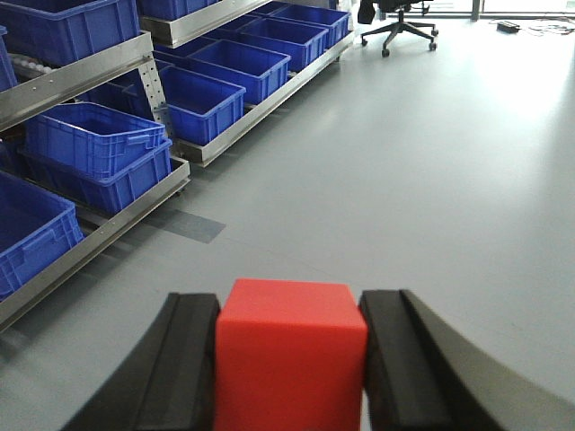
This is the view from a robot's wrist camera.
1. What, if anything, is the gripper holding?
A red block
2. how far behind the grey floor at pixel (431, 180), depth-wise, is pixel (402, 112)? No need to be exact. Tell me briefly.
Close to 0.6 m.
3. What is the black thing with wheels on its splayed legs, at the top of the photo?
An office chair
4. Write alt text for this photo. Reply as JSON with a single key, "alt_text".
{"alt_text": "View from a gripper with black fingers and a red block between them, above a smooth grey floor, with metal racks of blue plastic crates along the left and an office chair in the background."}
